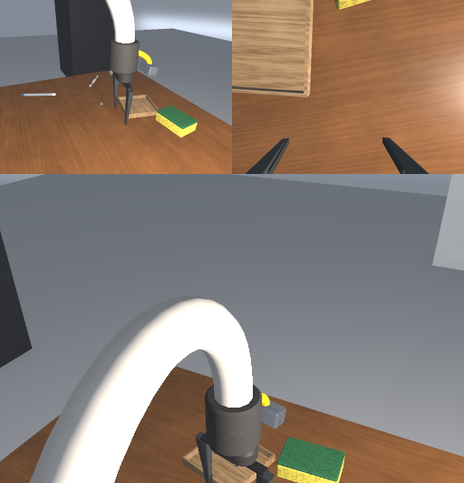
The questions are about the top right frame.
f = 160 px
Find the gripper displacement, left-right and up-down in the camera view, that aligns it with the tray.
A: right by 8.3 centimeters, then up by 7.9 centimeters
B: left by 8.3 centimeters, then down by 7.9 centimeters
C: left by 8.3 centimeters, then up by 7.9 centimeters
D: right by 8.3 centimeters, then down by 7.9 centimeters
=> C: left by 8.3 centimeters, then up by 7.9 centimeters
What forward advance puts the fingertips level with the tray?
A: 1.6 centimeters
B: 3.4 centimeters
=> B: 3.4 centimeters
